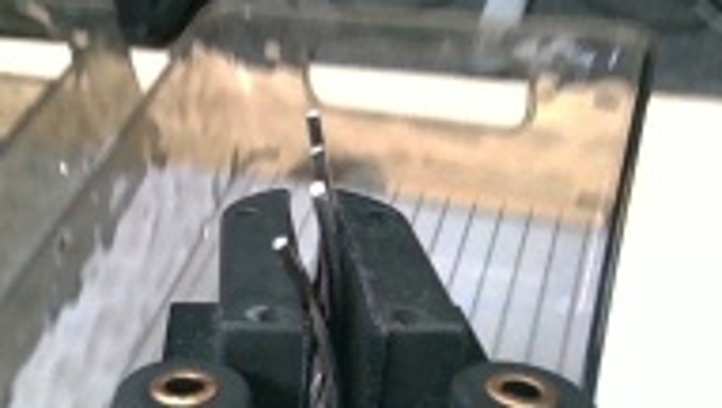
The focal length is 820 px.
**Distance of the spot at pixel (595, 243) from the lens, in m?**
0.308 m

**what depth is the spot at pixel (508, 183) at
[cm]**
31.9 cm

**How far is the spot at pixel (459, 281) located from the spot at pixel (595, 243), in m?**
0.050 m

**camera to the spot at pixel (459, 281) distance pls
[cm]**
30.1 cm

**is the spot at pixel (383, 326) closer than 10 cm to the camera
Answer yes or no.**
Yes

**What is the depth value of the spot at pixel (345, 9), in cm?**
30.1 cm

